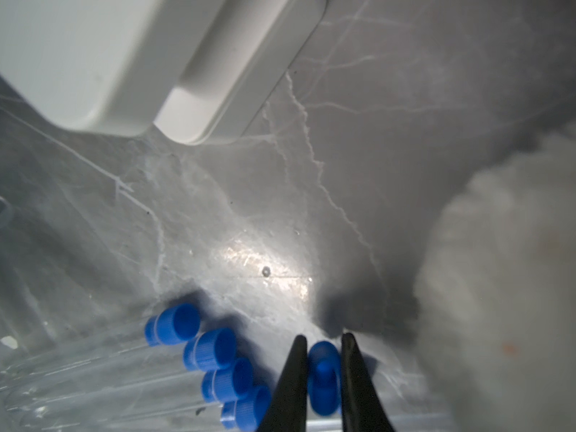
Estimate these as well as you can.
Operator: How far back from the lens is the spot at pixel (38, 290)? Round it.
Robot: Depth: 6in.
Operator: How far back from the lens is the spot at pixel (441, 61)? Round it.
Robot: Depth: 3in.
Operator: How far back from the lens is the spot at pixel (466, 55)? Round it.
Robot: Depth: 3in.
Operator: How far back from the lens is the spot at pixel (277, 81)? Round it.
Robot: Depth: 3in.
